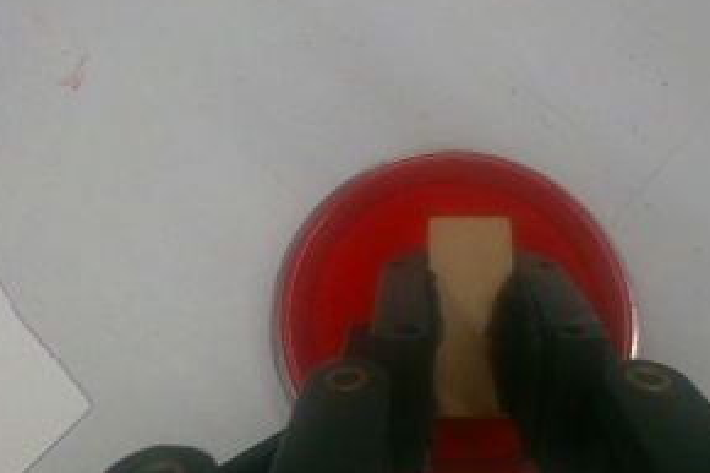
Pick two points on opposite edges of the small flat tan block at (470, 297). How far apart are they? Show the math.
True size ≈ 3.5 cm
Opposite edges: (470, 216), (470, 417)
Apparent size = 417 − 216 = 201 px
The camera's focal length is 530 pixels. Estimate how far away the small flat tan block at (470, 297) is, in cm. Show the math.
Depth = focal length × true size ÷ apparent size = 530 × 3.5 ÷ 201 = 9.2 cm
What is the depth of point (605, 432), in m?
0.07
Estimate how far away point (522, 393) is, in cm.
8.2
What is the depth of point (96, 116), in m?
0.14
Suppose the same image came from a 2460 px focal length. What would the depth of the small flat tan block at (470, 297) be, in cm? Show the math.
Depth = focal length × true size ÷ apparent size = 2460 × 3.5 ÷ 201 = 42.8 cm
